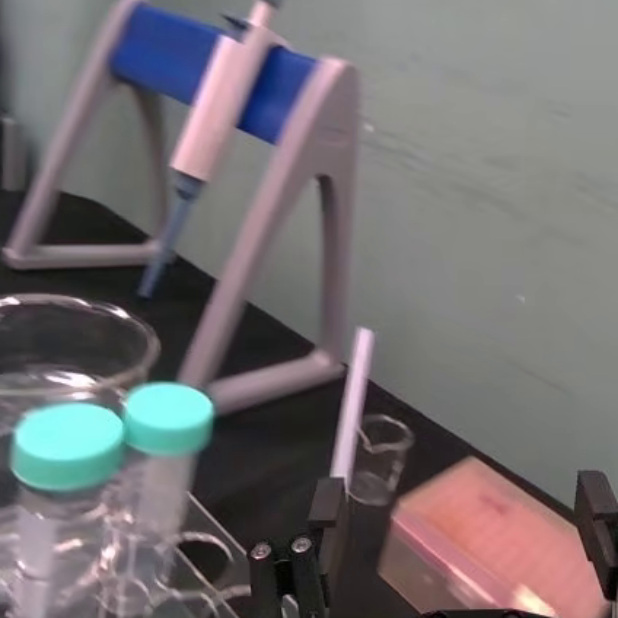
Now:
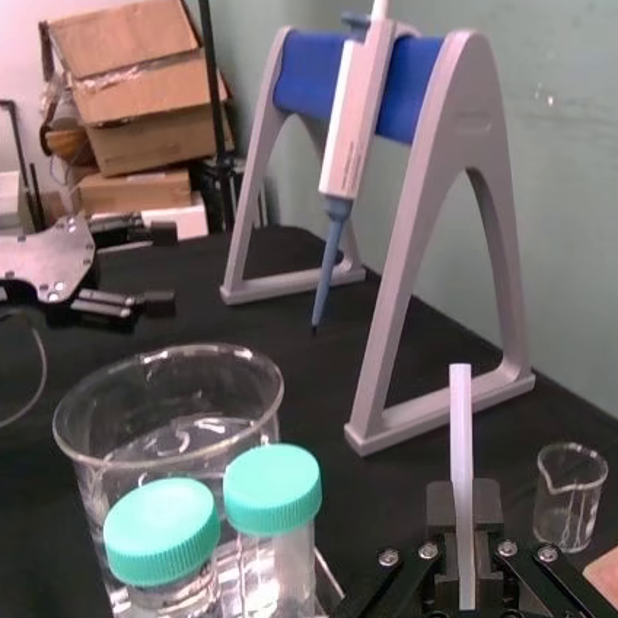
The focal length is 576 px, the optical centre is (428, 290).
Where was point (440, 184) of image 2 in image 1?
[297, 184]
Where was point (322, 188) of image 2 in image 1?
[178, 166]
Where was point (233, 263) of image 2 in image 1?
[29, 224]
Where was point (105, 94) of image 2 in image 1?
out of view
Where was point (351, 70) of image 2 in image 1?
[226, 64]
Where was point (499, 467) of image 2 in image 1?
[313, 438]
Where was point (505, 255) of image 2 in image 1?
[337, 255]
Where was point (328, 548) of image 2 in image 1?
hidden
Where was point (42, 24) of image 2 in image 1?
out of view
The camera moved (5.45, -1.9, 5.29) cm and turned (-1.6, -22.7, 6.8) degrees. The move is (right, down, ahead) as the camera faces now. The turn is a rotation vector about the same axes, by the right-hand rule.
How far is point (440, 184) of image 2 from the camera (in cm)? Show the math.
In image 1: (297, 184)
Lens distortion: small
With the camera's turn undone = (297, 184) rotated by (1.6, 22.7, -6.8) degrees = (515, 171)
Parallax in x = 515 - 440 = 75 px
Pixels from centre = 515 - 428 = 87 px
Depth = (focal length * move right - pixels from centre * move ahead) / parallax = (576 * 5.45 - 87 * 5.29) / 75 = (3139.2 - 460.23) / 75 = 2678.97 / 75 = 35.7 cm
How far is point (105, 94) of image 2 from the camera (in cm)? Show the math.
In image 1: out of view, so can't triangulate
Estimated depth: about 157.2 cm
